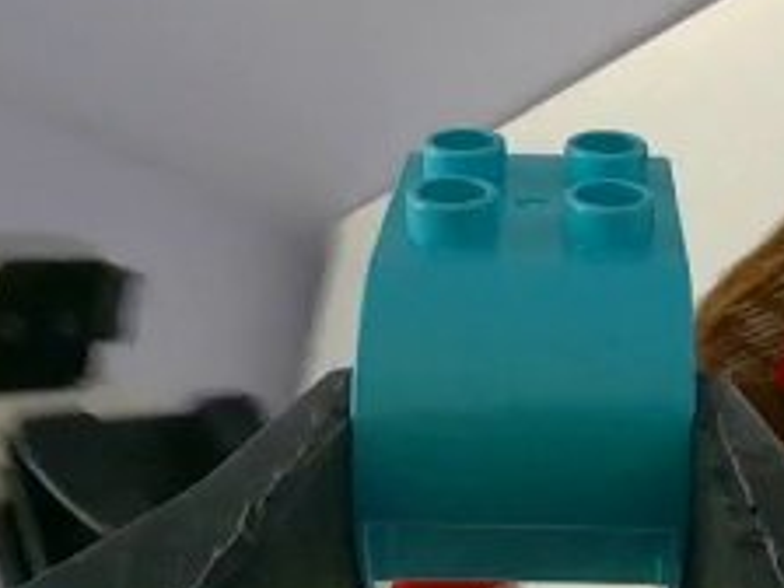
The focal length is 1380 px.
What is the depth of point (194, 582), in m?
0.088
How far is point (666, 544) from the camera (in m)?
0.132
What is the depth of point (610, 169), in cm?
15.2
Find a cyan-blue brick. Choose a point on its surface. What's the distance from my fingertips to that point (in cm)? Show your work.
Where the fingertips would meet: pixel (527, 409), depth ≈ 14.9 cm
Cyan-blue brick: pixel (523, 411), depth ≈ 12.8 cm
Ahead = object depth - fingertip depth = 12.8 - 14.9 = -2.1 cm
Right of the fingertips ≈ 0.0 cm
Down from the fingertips ≈ -0.2 cm
Total distance = sqrt(ahead^2 + right^2 + down^2) = sqrt((-2.1)^2 + 0.0^2 + (-0.2)^2) = 2.1 cm
